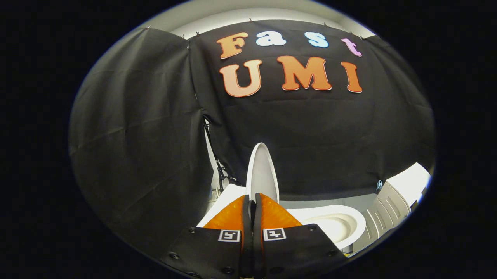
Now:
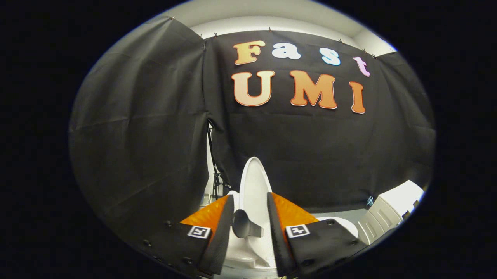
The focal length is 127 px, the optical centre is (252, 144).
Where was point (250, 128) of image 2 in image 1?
[246, 119]
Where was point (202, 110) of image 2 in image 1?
[196, 108]
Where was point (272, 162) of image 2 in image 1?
[274, 150]
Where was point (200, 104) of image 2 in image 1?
[194, 102]
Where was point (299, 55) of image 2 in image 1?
[284, 41]
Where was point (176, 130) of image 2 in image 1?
[173, 130]
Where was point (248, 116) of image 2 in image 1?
[242, 106]
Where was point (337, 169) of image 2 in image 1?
[341, 153]
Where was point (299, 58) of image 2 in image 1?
[285, 44]
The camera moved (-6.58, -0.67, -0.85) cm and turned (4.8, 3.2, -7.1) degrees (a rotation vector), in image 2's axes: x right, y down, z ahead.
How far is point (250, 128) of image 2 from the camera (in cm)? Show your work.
In image 1: (246, 119)
Lens distortion: small
Without the rotation = (246, 119) rotated by (-4.8, -3.2, 7.1) degrees = (241, 129)
Parallax in x = 241 - 250 = -9 px, too small to triangulate
Depth by eye ≈ 105.2 cm
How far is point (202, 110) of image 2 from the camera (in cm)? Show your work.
In image 1: (196, 108)
Lens distortion: too large to triangulate
Depth by eye ≈ 96.6 cm
